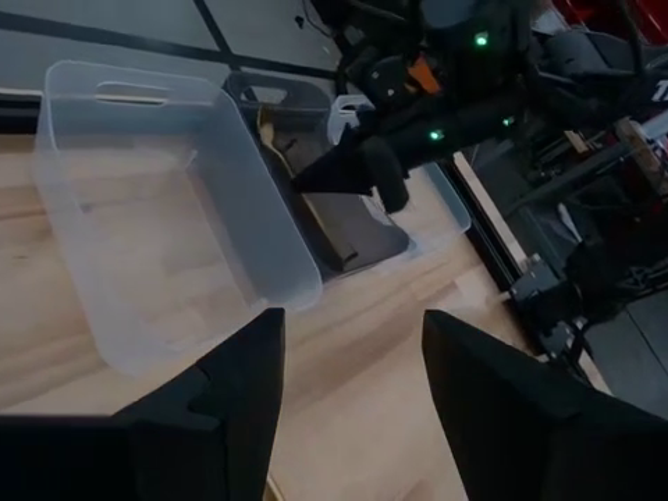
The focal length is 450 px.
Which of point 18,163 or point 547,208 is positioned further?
point 547,208

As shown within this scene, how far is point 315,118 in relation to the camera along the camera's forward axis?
1.595 ft

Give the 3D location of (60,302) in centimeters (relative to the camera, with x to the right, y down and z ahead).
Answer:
(-17.3, 3.3, 27.6)

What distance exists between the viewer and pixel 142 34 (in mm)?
1746

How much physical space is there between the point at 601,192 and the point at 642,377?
57.71 inches

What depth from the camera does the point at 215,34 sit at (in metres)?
2.060

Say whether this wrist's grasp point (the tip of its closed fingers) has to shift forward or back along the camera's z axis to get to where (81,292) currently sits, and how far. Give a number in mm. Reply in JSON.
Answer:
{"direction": "forward", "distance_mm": 169}

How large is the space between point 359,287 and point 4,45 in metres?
1.478

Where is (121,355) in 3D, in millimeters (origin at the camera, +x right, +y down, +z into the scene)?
(-129, 64, 268)

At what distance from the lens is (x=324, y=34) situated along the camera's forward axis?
2.821m

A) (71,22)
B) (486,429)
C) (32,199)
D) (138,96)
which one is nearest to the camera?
(486,429)

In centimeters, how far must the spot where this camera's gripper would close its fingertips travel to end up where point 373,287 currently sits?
39.2

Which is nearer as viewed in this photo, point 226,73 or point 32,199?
point 32,199

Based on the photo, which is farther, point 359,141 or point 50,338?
point 359,141

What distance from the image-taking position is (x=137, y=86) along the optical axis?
1.013ft

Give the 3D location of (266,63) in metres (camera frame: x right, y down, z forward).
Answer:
(-0.338, -0.931, 2.231)

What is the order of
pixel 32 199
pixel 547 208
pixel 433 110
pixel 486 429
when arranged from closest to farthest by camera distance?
pixel 486 429 < pixel 32 199 < pixel 433 110 < pixel 547 208

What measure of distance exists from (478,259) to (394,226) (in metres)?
0.318

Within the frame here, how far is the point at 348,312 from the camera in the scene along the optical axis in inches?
17.87

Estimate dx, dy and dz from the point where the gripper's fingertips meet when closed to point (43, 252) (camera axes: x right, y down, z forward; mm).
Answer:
(-194, -19, 173)

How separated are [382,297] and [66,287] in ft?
1.034

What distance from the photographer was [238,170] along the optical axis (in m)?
0.363

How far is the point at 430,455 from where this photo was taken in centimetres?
43.5

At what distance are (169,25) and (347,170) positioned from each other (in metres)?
1.846

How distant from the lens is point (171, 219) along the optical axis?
14.23 inches

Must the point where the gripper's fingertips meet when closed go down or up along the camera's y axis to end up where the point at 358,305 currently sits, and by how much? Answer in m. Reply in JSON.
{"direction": "down", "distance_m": 0.037}

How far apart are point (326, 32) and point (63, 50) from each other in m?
1.783
